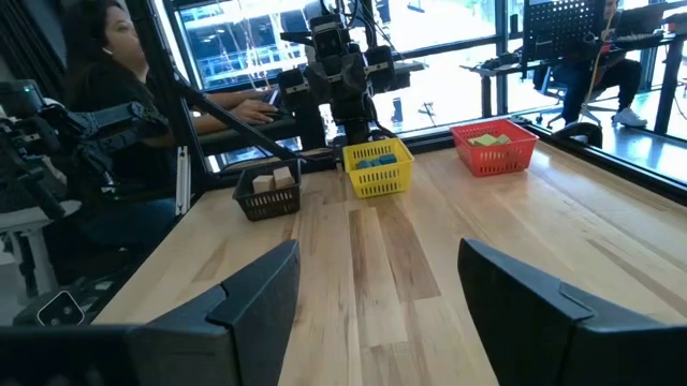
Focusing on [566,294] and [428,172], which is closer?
[566,294]

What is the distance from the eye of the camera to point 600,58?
2317 millimetres

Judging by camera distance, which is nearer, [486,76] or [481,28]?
[486,76]

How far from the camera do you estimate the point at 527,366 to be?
0.072 m

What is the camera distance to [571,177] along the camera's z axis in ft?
1.806

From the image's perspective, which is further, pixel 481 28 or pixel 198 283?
pixel 481 28

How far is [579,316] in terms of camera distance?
0.060 m

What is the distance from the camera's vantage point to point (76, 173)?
0.742 m

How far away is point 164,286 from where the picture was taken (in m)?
0.458

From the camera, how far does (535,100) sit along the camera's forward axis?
11.878ft

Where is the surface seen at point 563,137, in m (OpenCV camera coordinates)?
(0.401, -0.105, 0.654)

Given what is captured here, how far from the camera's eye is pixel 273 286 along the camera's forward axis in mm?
79

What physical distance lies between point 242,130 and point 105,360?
2.436 ft

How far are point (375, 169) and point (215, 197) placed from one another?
36.4cm

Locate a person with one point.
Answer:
[102, 97]

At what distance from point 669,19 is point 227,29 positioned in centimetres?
367.2

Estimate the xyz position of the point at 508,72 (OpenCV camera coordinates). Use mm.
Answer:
(1132, -871, 2491)

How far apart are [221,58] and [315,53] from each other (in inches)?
134.26
